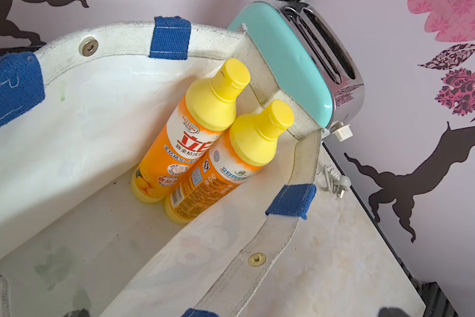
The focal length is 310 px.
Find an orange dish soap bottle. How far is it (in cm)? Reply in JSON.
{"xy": [205, 114], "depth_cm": 29.3}
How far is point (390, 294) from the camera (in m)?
0.64
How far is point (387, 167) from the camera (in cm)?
75.5
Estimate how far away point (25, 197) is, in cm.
28.6
